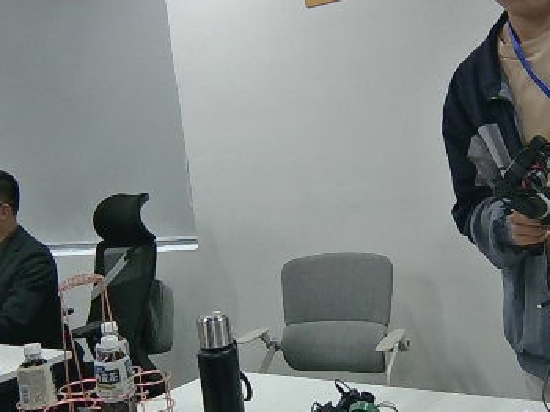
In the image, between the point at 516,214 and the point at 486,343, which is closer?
the point at 516,214

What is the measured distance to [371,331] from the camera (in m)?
2.535

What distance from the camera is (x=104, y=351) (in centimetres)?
130.3

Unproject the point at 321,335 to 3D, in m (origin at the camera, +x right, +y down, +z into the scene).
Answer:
(0.168, 0.470, 2.605)

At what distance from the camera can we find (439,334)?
2735 millimetres

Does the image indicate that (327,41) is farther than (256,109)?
No

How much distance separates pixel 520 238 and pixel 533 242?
1.22 inches

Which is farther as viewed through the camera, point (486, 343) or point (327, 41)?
point (327, 41)

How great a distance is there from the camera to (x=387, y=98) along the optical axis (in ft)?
9.072

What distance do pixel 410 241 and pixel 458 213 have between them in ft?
3.671

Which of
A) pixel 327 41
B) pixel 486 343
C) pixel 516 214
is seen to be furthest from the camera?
pixel 327 41

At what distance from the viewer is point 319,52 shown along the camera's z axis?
2.922 m

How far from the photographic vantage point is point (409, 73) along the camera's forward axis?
8.871 feet

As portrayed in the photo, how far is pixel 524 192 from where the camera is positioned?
4.175 ft

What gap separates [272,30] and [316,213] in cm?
77.1

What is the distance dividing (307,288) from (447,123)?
119.9cm

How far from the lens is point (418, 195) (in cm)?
273.0

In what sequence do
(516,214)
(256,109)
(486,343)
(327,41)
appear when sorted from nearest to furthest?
1. (516,214)
2. (486,343)
3. (327,41)
4. (256,109)

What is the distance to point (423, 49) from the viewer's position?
8.734ft

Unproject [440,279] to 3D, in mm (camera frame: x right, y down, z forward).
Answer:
(627, 276, 2710)

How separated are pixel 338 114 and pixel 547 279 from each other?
4.985ft

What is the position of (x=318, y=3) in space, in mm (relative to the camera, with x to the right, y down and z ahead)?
(172, -792, 2905)

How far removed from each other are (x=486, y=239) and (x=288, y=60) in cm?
165.5
